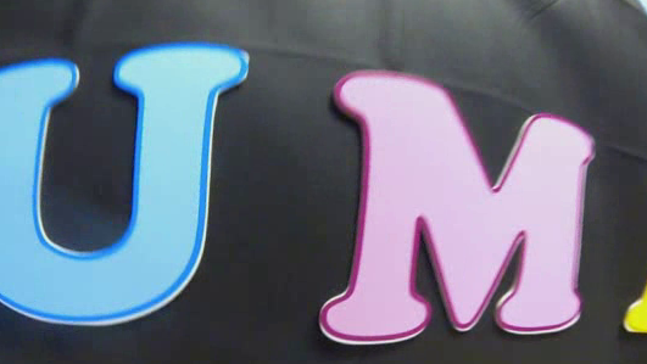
Which one is farther, camera-wise: the spot at column 310, row 48 or the spot at column 112, row 190?
=> spot at column 310, row 48
Tell me how far into the scene the spot at column 366, row 62 sits, measured from the camera. Use inches.
=> 16.8
please estimate depth for the spot at column 301, row 357
Use inches.
=> 14.3
Please tell me the depth of the spot at column 324, row 296 as seen from the camera. Use inches.
=> 14.6
